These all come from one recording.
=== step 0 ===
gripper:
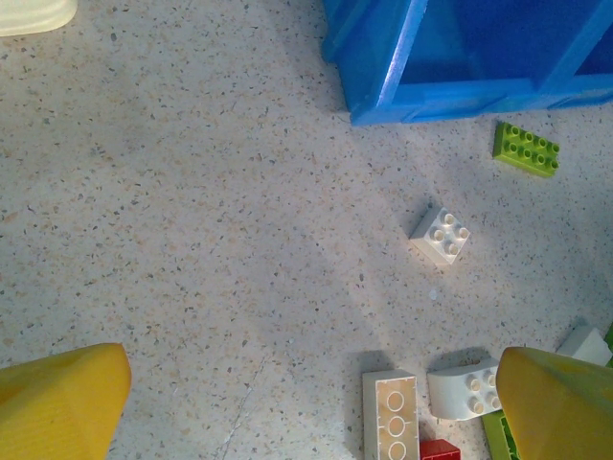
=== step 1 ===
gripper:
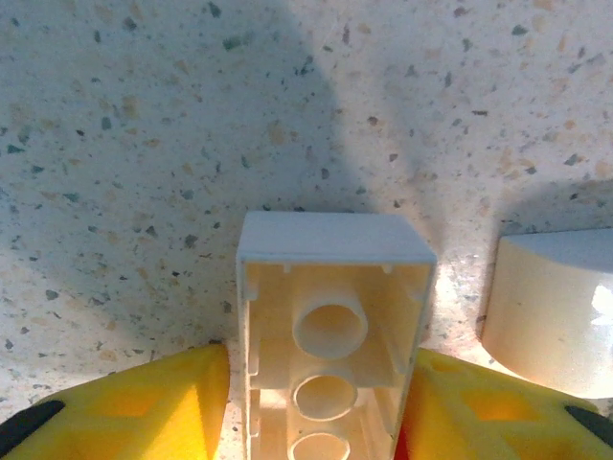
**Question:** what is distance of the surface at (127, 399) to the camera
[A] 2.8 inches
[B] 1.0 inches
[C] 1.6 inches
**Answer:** [A]

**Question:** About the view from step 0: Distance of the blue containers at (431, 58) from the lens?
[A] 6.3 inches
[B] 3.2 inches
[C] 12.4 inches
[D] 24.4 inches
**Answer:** [C]

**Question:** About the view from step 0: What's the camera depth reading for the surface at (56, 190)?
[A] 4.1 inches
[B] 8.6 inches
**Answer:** [B]

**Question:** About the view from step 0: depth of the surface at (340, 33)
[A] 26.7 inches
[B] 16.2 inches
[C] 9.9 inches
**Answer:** [C]

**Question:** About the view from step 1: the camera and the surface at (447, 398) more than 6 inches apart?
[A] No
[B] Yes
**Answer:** [A]

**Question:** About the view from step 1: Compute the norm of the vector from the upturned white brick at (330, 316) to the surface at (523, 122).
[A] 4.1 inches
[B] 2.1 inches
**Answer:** [B]

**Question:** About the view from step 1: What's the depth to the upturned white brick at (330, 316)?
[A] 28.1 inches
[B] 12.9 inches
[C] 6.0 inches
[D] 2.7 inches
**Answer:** [D]

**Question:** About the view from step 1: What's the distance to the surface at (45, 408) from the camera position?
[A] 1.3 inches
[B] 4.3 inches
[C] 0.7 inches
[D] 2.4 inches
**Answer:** [D]

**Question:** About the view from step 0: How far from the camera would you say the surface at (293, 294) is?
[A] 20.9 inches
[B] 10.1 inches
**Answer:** [B]

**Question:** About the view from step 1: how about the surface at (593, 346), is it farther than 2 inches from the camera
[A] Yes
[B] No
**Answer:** [A]

